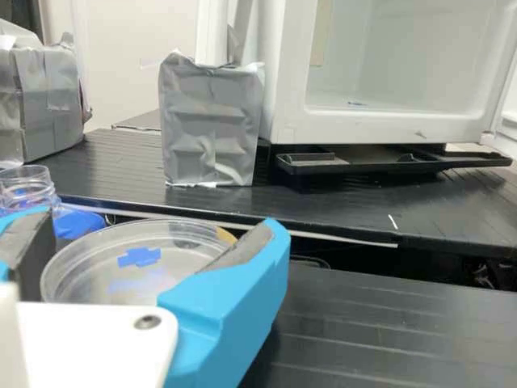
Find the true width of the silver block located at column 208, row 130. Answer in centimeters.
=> 9.2
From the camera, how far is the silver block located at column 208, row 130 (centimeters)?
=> 33.4
